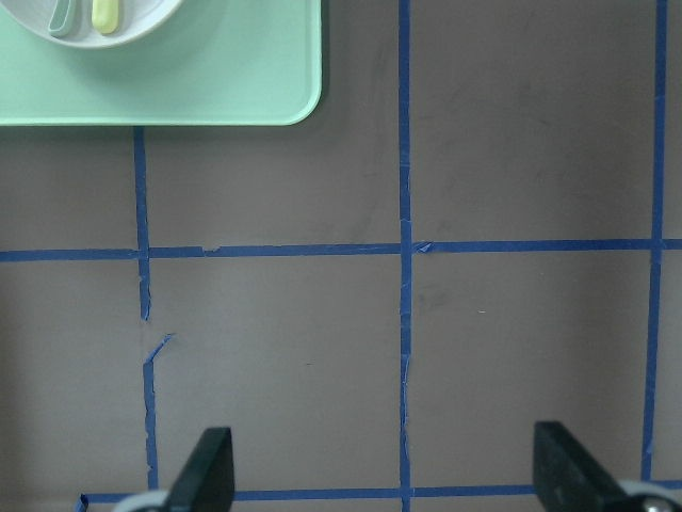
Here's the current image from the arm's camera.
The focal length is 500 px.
which way in the cam pic up or down so the jaws face the rectangular mint-green tray near 228,61
Answer in a sentence.
=> Shift up, then it points at the rectangular mint-green tray near 228,61.
The rectangular mint-green tray near 228,61: how far in front of the fingers, along the direction the hand points in centimetres? Answer in a sentence.
=> I'd say 30.2 cm.
The gripper must shift which way to line up with the rectangular mint-green tray near 228,61, left or right? Answer in a sentence.
=> I'm going with left.
